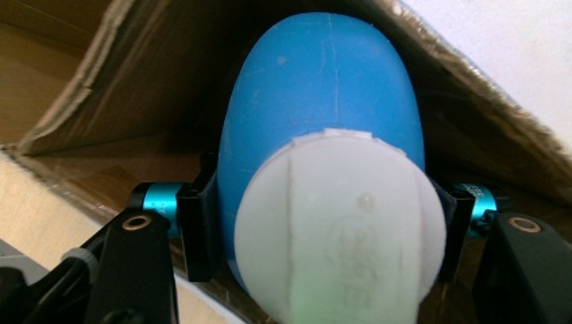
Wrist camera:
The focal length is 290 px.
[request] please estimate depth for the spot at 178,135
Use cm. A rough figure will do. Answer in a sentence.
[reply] The spot at 178,135 lies at roughly 19 centimetres from the camera.
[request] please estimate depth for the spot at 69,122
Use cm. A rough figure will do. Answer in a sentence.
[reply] The spot at 69,122 lies at roughly 9 centimetres from the camera.
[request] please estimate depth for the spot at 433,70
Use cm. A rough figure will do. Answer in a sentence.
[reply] The spot at 433,70 lies at roughly 9 centimetres from the camera.
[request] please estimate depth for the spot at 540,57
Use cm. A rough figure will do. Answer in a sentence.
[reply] The spot at 540,57 lies at roughly 23 centimetres from the camera.
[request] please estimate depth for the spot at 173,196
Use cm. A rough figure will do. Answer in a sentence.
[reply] The spot at 173,196 lies at roughly 8 centimetres from the camera.
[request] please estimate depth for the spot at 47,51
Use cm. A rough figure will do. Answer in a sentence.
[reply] The spot at 47,51 lies at roughly 16 centimetres from the camera.
